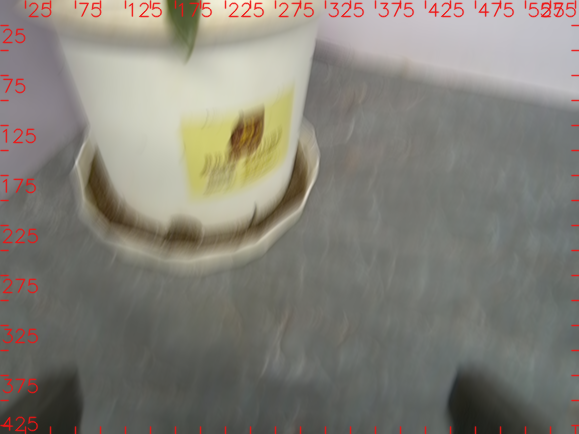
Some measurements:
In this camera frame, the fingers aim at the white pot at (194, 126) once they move up.
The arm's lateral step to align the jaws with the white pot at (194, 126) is 0.03 m left.
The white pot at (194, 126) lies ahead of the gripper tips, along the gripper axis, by 0.11 m.
